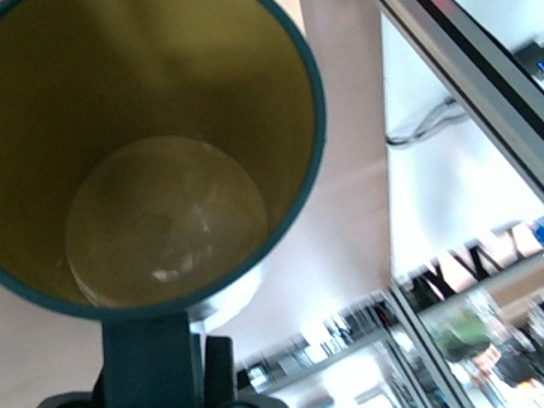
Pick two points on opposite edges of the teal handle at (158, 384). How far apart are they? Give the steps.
Actual size ≈ 1.9 cm
Edges: (103, 389), (201, 381)
Size in the image = sqrt((201 - 103)^2 + (389 - 381)^2) = 98 px
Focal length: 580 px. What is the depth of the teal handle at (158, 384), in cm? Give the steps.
Distance from the camera = focal length * actual size / size in the image = 580 * 1.9 / 98 = 11.2 cm
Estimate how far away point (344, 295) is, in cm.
151.4
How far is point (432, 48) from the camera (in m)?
0.504
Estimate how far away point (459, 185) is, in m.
1.225
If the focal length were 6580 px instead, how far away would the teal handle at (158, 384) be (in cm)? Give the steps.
Distance from the camera = focal length * actual size / size in the image = 6580 * 1.9 / 98 = 127.6 cm
